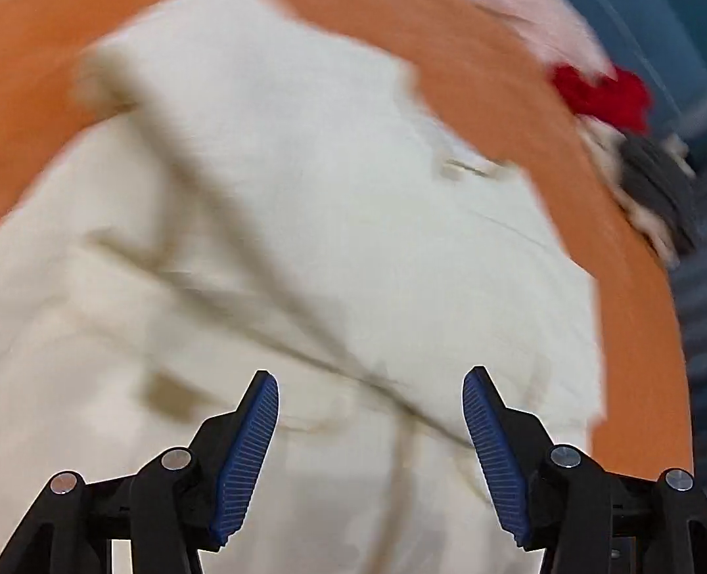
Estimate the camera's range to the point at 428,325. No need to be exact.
29 centimeters
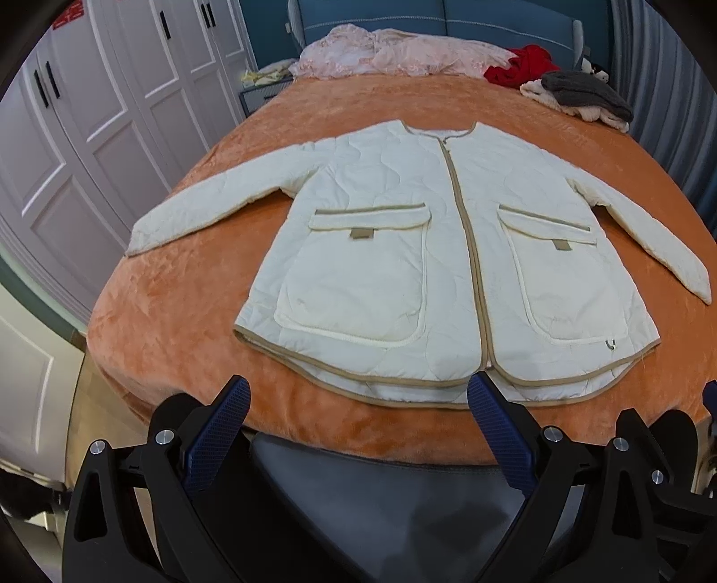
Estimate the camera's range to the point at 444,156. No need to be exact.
45 centimeters
